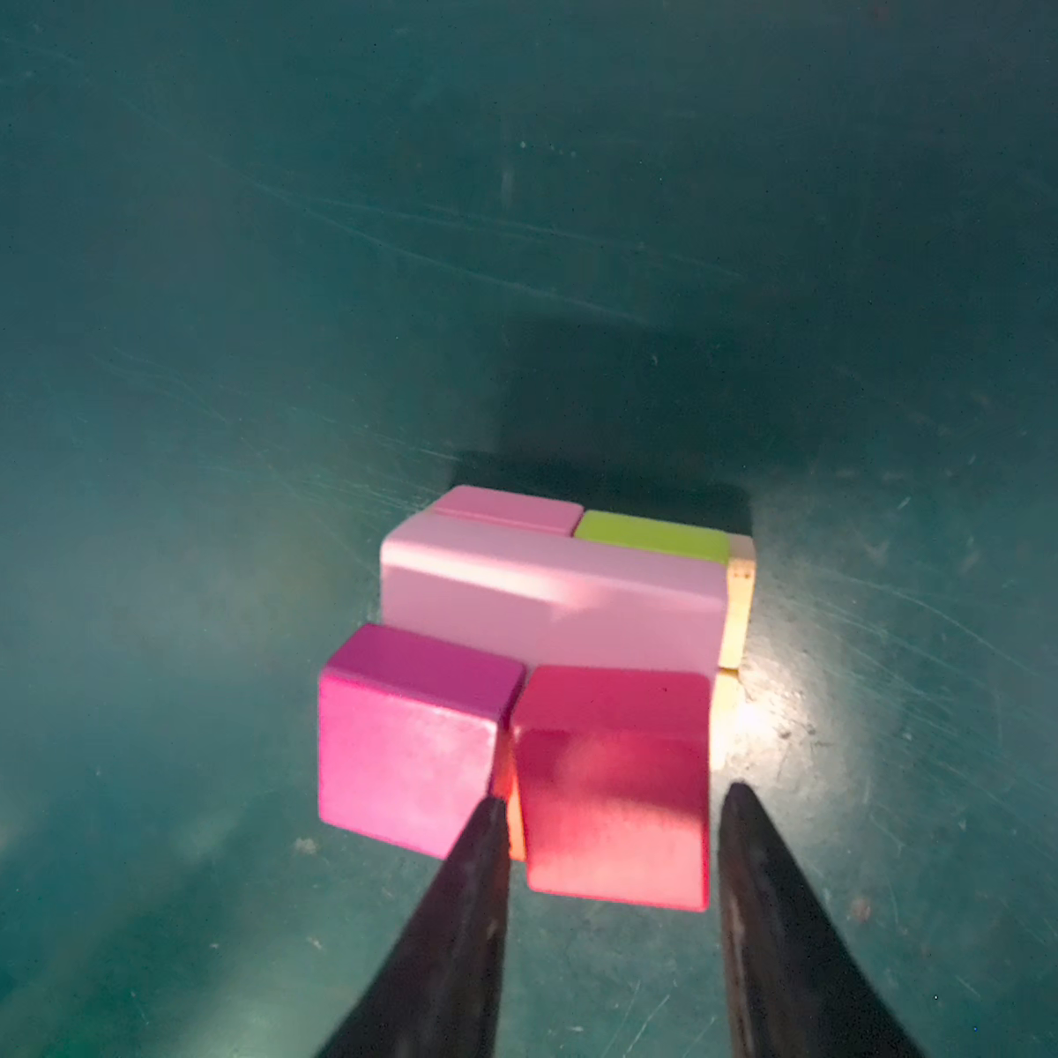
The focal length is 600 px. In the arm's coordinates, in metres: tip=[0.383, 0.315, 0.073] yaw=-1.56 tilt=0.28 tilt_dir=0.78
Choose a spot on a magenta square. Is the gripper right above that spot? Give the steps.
Magenta square: pixel (411, 733)
Going straight down, the gripper lands at: (590, 826)
Gap right in the picture ≈ -0.028 m
Gap up in the picture ≈ 0.013 m
Picture right, in the arm's axes = (cos(yaw), sin(yaw)) = (cos(-1.56), sin(-1.56)) = (0.011, -1.000)
Picture up, in the arm's axes = (-sin(yaw), cos(yaw)) = (1.000, 0.011)
Move = gap right · picture right + gap up · picture up = -0.028 · (0.011, -1.000) + 0.013 · (1.000, 0.011) = (0.013, 0.028) m
New position = tip + move = (0.383, 0.315) + (0.013, 0.028) = (0.396, 0.343) m
Distance to move = √(0.013² + 0.028²) = 0.031 m
Lined up (within 0.02 m)? 0.031 ≥ 0.02, so no
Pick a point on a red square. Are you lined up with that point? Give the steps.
Red square: pixel (610, 787)
Going straight down, the gripper lands at: (590, 826)
Gap right in the picture ≈ 0.004 m
Gap up in the picture ≈ 0.009 m
Picture right, in the arm's axes = (cos(yaw), sin(yaw)) = (cos(-1.56), sin(-1.56)) = (0.011, -1.000)
Picture up, in the arm's axes = (-sin(yaw), cos(yaw)) = (1.000, 0.011)
Move = gap right · picture right + gap up · picture up = 0.004 · (0.011, -1.000) + 0.009 · (1.000, 0.011) = (0.009, -0.004) m
New position = tip + move = (0.383, 0.315) + (0.009, -0.004) = (0.392, 0.311) m
Distance to move = √(0.009² + (-0.004)²) = 0.010 m
Lined up (within 0.02 m)? 0.010 < 0.02, so yes
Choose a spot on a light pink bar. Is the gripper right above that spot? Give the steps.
Light pink bar: pixel (552, 596)
Going straight down, the gripper lands at: (590, 826)
Gap right in the picture ≈ -0.008 m
Gap up in the picture ≈ 0.031 m
Picture right, in the arm's axes = (cos(yaw), sin(yaw)) = (cos(-1.56), sin(-1.56)) = (0.011, -1.000)
Picture up, in the arm's axes = (-sin(yaw), cos(yaw)) = (1.000, 0.011)
Move = gap right · picture right + gap up · picture up = -0.008 · (0.011, -1.000) + 0.031 · (1.000, 0.011) = (0.031, 0.008) m
New position = tip + move = (0.383, 0.315) + (0.031, 0.008) = (0.414, 0.323) m
Distance to move = √(0.031² + 0.008²) = 0.032 m
Lined up (within 0.02 m)? 0.032 ≥ 0.02, so no
